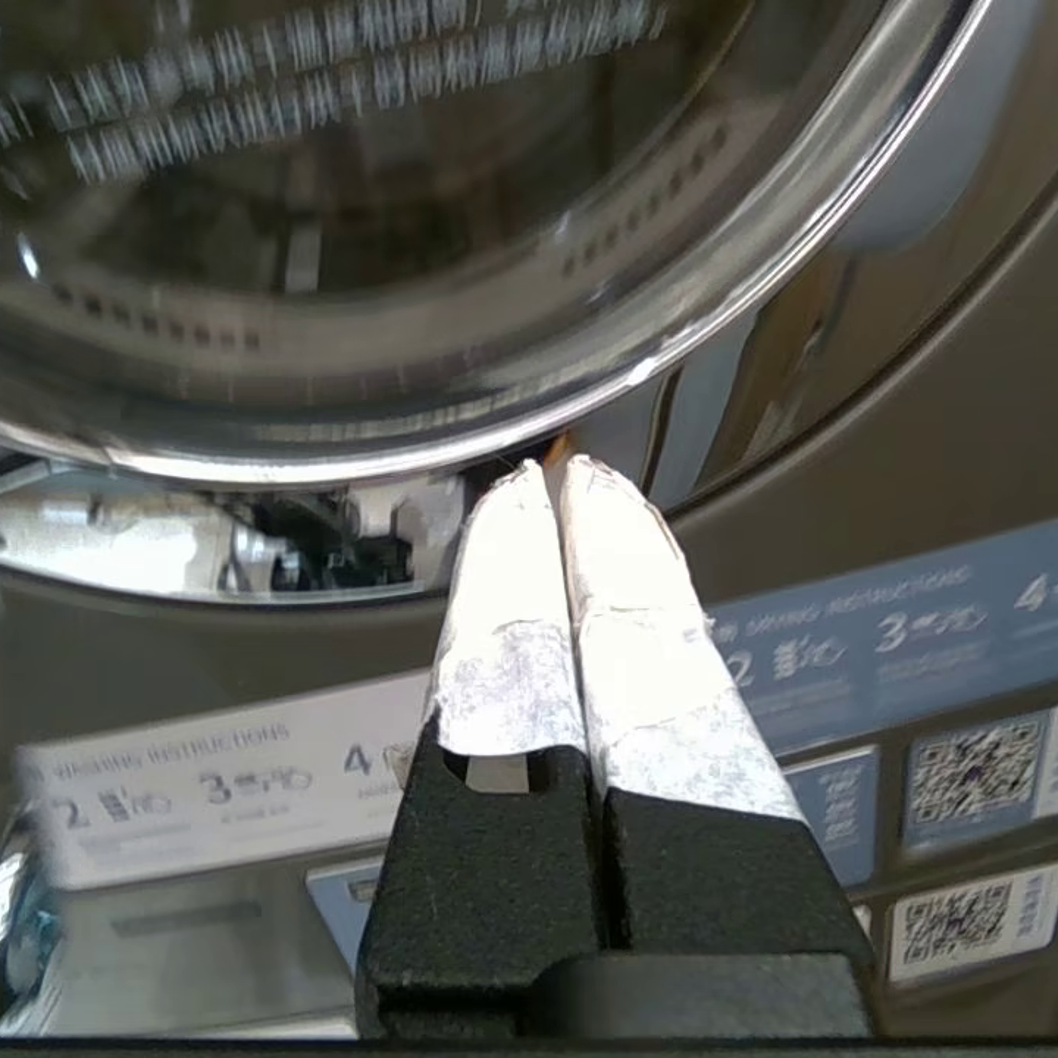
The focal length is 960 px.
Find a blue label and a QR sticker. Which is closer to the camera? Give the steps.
Blue label: pixel (861, 651), depth ≈ 40.7 cm
QR sticker: pixel (973, 769), depth ≈ 45.9 cm
Depths: 40.7 < 45.9
Answer: blue label
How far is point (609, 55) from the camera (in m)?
0.287
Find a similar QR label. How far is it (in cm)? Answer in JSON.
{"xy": [973, 923], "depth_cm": 53.4}
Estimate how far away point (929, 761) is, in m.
0.451
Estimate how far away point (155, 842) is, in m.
0.432
